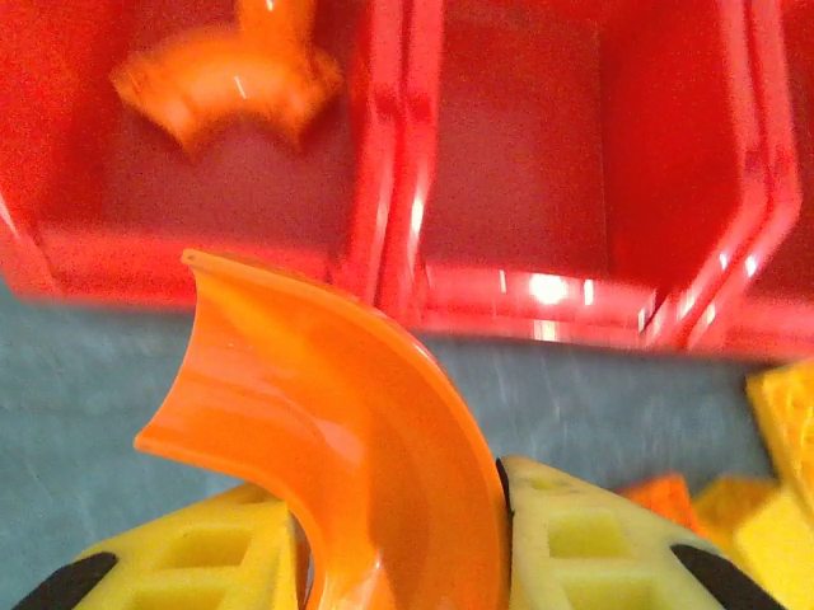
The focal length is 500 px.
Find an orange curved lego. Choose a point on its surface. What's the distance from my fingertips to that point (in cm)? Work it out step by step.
Where the fingertips would meet: pixel (407, 491), depth ≈ 9.4 cm
Orange curved lego: pixel (303, 397), depth ≈ 8.3 cm
Forward = object depth − fingertip depth = 8.3 − 9.4 = -1.1 cm
Right of the fingertips ≈ -1.7 cm
Down from the fingertips ≈ -2.0 cm
Distance = √(forward² + right² + down²) = √((-1.1)² + (-1.7)² + (-2.0)²) = 2.8 cm
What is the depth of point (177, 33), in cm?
21.8
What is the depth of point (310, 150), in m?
0.218
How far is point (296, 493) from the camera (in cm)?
8.0
